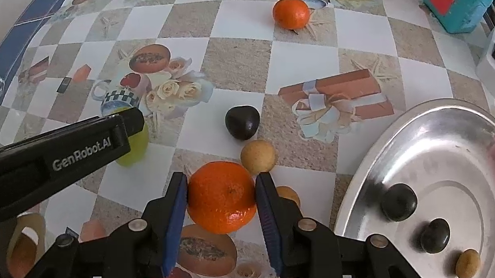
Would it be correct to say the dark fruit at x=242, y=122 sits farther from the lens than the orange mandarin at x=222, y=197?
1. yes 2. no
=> 1. yes
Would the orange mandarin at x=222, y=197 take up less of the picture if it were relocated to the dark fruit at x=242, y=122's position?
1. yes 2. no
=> 1. yes
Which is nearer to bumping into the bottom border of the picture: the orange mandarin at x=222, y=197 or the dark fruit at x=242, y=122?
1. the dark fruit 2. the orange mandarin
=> 2. the orange mandarin
